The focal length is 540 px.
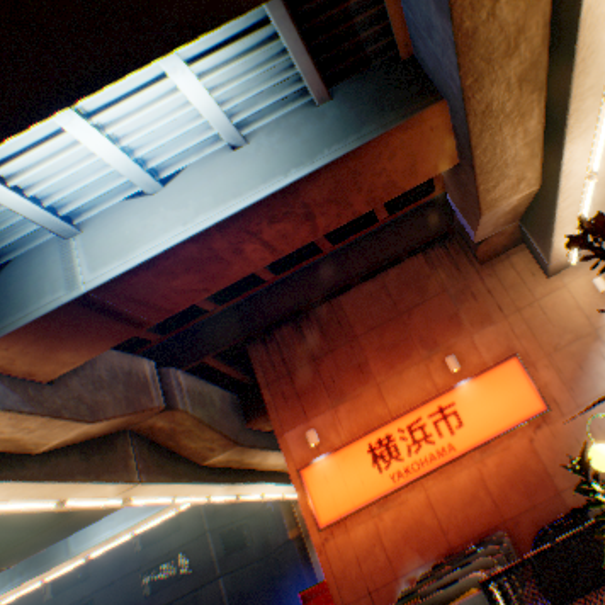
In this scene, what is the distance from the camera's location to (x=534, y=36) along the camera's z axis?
6.99 meters

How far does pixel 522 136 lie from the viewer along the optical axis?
9.11 meters

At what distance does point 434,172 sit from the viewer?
35.1 feet

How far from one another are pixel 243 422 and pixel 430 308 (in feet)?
27.7

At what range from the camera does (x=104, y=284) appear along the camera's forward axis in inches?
405

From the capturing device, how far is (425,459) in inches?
568

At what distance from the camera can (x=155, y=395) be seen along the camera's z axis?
16029mm

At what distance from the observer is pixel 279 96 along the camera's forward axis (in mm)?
9647

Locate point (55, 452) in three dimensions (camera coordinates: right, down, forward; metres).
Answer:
(-5.48, 3.32, 13.99)

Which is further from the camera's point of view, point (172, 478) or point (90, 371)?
point (172, 478)

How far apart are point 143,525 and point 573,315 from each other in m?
22.3

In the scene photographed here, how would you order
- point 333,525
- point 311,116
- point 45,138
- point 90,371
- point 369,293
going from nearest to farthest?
point 45,138 < point 311,116 < point 90,371 < point 333,525 < point 369,293

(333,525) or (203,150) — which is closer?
(203,150)

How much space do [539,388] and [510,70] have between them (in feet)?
30.5

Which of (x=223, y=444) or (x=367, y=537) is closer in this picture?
(x=367, y=537)

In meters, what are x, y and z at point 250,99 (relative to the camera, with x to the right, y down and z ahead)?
(-0.89, -3.66, 9.64)

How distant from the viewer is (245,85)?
934cm

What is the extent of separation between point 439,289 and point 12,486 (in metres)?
11.2

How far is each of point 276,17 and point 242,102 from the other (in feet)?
6.10

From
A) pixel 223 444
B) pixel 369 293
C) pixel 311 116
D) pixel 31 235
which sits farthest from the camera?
pixel 223 444

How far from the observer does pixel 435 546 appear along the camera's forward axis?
13945 mm

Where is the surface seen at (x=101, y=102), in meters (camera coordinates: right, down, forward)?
(-3.09, -3.17, 8.82)

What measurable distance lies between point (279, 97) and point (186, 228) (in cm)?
287
